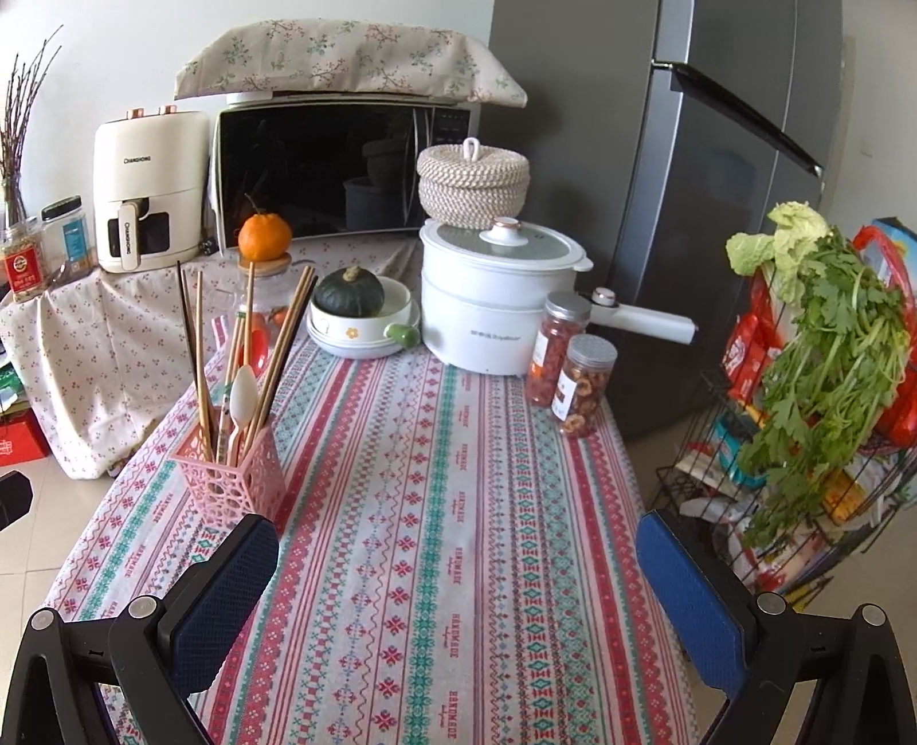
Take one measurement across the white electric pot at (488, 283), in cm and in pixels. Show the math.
Physical size ~ 22.4 cm
Edges: (505, 218), (509, 374)
Size in the image = sqrt((509 - 505)**2 + (374 - 218)**2) = 156 px
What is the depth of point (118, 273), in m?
0.581
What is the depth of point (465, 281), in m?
0.525
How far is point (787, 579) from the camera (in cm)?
35.7
